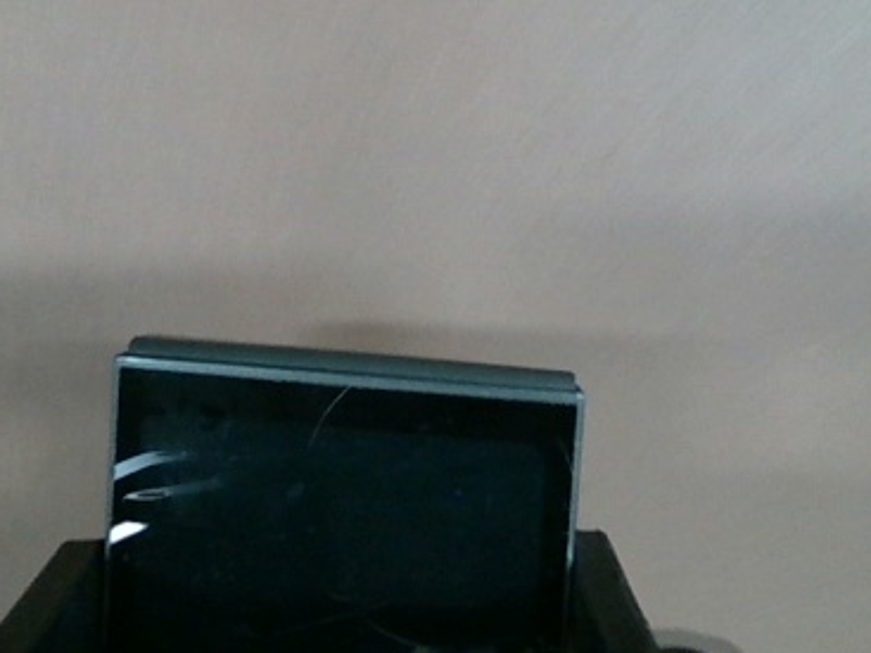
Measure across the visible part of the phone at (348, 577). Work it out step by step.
Actual span ~ 6.9 cm
Edge pixels: (108, 566), (565, 588)
Span in the image = sqrt((565 - 108)**2 + (588 - 566)**2) = 458 px
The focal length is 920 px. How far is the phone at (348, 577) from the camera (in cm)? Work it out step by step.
Depth = focal length * actual span / span in the image = 920 * 6.9 / 458 = 13.9 cm
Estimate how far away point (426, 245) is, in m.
0.196
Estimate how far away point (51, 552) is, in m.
0.200
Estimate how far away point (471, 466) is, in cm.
13.6
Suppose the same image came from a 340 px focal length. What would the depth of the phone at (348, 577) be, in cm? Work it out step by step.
Depth = focal length * actual span / span in the image = 340 * 6.9 / 458 = 5.1 cm
